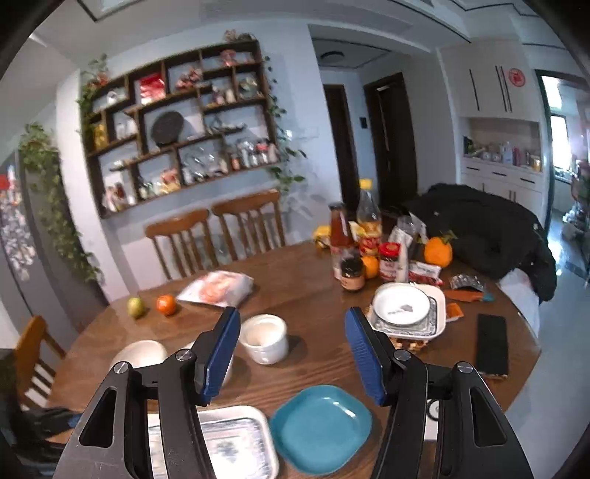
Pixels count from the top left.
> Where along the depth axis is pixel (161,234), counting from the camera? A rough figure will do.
~1.22 m
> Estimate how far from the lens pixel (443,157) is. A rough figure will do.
~2.05 m
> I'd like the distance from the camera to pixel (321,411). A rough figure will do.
~0.27 m
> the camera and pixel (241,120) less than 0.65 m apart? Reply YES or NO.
NO
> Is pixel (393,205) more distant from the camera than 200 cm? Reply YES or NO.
YES
